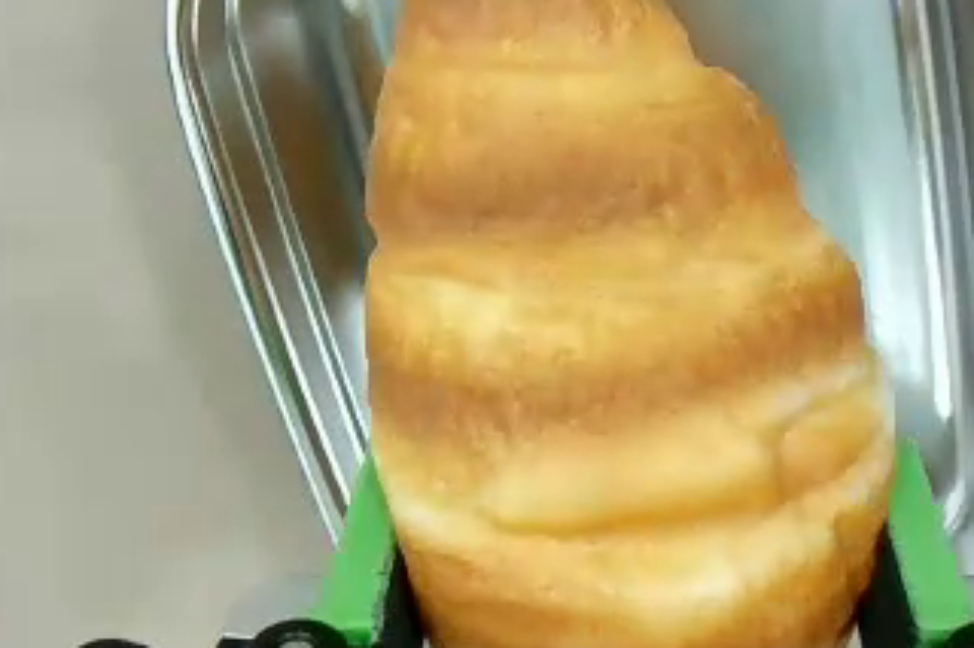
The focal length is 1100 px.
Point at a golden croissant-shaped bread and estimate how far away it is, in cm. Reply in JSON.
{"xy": [628, 393], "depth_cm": 10.4}
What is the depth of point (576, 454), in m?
0.103
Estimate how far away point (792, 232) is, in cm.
11.4
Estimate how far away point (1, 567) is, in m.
0.248
